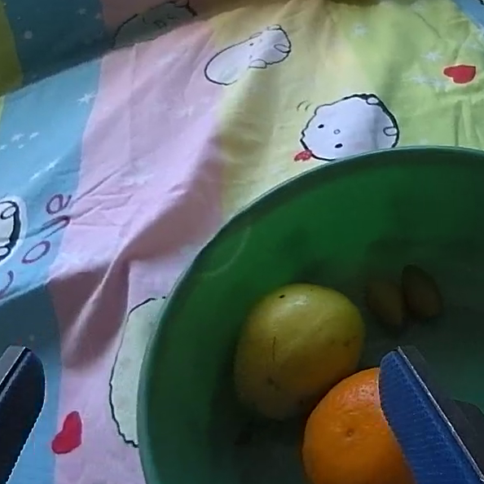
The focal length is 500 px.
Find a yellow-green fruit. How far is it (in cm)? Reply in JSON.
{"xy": [301, 337], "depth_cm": 20.1}
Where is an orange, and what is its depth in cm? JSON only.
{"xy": [355, 466], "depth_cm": 16.1}
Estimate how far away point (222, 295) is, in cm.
22.3
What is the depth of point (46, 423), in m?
0.267
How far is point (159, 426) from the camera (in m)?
0.171
